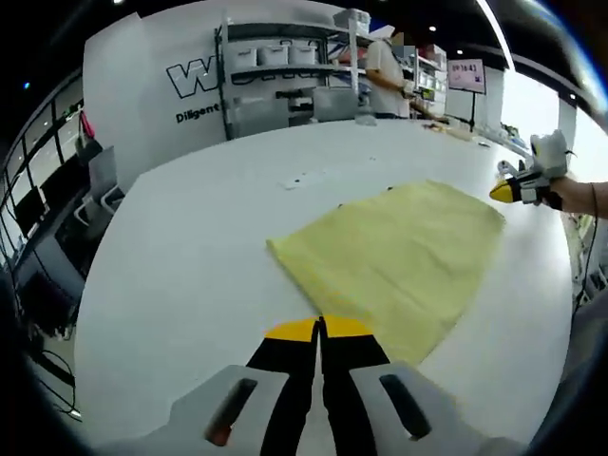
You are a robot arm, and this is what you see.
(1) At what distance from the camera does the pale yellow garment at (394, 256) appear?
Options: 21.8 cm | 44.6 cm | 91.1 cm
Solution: 21.8 cm
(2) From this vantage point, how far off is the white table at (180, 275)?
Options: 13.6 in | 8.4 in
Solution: 8.4 in
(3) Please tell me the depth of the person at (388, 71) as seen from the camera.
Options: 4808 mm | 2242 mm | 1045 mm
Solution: 1045 mm
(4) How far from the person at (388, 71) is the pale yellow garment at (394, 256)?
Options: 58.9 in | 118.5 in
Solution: 58.9 in
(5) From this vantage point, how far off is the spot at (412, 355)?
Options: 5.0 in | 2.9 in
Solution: 5.0 in
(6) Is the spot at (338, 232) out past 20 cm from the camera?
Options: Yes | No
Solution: Yes
